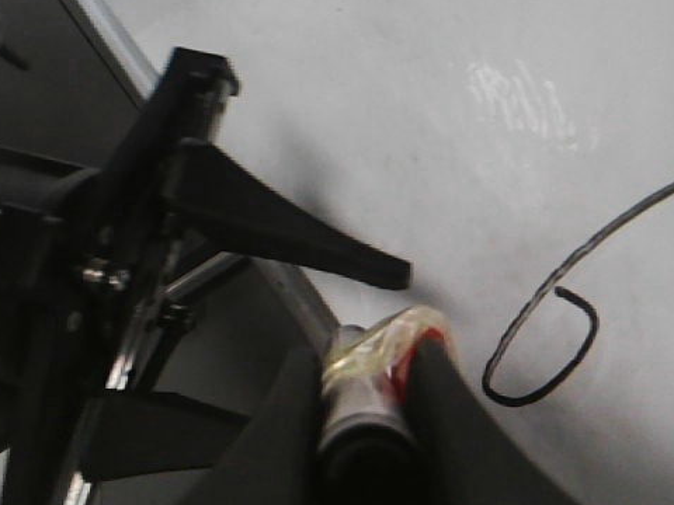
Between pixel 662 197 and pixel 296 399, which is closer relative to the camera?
pixel 296 399

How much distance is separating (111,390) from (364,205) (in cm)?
13.9

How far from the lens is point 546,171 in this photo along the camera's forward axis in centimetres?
22.8

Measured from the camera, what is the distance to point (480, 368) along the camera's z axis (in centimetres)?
24.9

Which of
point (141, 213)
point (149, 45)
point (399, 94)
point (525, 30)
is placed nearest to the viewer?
point (141, 213)

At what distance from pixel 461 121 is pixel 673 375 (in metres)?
0.114

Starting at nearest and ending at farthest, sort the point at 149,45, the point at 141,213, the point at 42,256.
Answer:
the point at 42,256
the point at 141,213
the point at 149,45

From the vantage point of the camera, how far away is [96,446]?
7.55 inches

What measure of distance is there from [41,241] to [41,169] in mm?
32

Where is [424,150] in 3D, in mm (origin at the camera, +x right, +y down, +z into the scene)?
(35, -40, 269)

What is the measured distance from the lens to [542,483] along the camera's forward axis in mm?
74

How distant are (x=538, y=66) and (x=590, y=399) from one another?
0.111m

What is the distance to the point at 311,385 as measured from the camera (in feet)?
0.320

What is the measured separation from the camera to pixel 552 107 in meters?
0.227

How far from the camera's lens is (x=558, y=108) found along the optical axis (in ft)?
0.739

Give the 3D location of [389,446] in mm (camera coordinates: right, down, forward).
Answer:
(7, 24, 88)

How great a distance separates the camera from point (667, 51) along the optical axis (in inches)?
7.80

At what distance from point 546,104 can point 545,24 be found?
0.028 metres

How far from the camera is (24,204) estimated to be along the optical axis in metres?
0.188

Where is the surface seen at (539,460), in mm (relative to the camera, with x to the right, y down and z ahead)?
(67, 69, 231)

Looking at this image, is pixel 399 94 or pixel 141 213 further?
pixel 399 94

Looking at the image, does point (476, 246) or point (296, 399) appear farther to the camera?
point (476, 246)

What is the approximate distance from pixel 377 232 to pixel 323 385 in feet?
0.624
